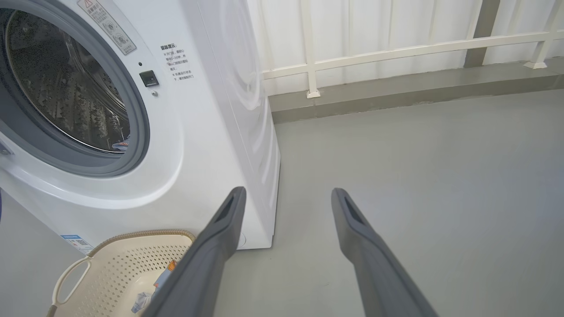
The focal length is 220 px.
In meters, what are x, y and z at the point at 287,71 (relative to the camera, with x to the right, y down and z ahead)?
(0.033, -0.427, 1.067)

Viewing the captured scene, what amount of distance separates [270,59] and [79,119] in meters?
0.807

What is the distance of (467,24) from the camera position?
937 millimetres

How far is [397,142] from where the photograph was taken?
2.687 ft

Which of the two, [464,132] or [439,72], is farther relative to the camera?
[439,72]

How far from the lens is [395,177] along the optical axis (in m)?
0.680

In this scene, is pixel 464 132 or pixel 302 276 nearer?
pixel 302 276

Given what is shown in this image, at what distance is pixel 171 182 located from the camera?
0.423 metres

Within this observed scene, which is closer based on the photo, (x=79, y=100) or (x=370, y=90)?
(x=79, y=100)

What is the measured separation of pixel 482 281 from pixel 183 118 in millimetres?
629

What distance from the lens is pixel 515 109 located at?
33.14 inches

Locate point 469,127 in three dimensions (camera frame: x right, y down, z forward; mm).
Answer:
(717, -119, 809)

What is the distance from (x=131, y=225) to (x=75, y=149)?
210 mm

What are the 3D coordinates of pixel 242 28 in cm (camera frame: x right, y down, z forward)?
(-8.6, -28.8, 47.9)

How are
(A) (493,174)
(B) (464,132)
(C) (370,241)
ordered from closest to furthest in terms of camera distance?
(C) (370,241) < (A) (493,174) < (B) (464,132)

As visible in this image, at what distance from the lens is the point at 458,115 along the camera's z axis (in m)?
0.889

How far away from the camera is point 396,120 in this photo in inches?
37.54

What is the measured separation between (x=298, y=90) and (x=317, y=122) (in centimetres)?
24.9

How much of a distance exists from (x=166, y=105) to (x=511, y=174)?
883 mm

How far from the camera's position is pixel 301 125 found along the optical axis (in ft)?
3.549

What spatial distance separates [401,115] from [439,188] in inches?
18.54

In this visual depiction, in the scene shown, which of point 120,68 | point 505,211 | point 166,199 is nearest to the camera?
point 120,68

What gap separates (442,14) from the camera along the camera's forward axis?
92.0cm
